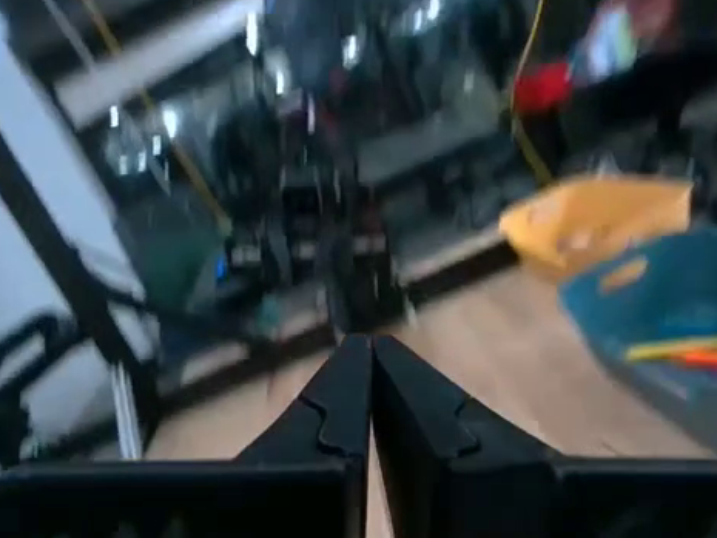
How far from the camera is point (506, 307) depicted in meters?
0.64

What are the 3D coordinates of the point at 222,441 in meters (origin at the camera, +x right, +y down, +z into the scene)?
(-0.174, 0.221, 0.627)

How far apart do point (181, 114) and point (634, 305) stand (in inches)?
123.19

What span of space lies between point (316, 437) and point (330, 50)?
3.06 metres

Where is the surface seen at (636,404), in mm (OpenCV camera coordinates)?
(222, 109, 413)

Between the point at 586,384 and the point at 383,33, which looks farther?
the point at 383,33

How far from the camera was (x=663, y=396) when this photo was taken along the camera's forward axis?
364 millimetres

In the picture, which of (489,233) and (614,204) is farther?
(489,233)

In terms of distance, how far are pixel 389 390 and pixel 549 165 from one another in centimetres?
278.3

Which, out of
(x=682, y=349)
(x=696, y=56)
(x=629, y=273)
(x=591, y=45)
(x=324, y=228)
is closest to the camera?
(x=682, y=349)

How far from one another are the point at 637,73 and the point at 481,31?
747mm

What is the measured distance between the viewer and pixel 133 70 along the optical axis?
3045 mm

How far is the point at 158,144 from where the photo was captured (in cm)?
306.4

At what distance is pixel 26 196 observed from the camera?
63.8 cm

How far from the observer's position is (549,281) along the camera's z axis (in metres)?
0.65

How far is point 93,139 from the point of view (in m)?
3.04

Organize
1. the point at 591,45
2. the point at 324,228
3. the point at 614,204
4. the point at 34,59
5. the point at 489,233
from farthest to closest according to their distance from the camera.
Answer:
the point at 34,59
the point at 591,45
the point at 489,233
the point at 614,204
the point at 324,228

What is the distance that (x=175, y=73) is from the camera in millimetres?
3099

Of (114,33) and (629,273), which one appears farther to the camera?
(114,33)

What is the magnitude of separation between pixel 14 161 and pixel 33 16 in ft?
9.99

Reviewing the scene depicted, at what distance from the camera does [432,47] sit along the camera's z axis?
2.63 metres

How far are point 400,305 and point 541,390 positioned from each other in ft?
0.95

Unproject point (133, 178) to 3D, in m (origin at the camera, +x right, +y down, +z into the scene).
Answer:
(-1.413, -0.571, 3.033)
